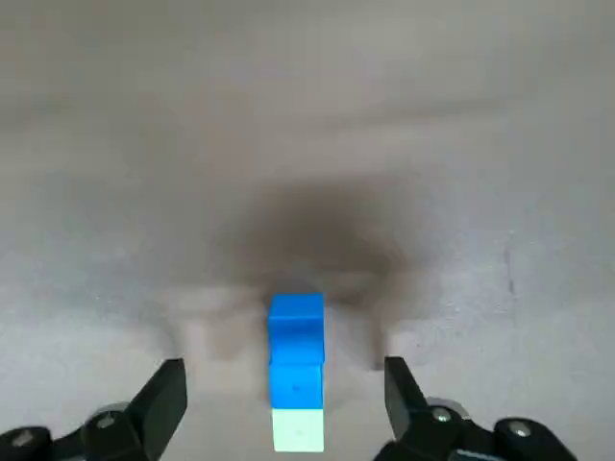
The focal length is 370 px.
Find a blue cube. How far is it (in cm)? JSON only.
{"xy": [297, 331], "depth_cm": 12.9}
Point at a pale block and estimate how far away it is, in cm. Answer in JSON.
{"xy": [297, 429], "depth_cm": 13.7}
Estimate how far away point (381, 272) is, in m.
0.147
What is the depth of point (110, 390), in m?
0.163
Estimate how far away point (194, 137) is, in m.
0.139
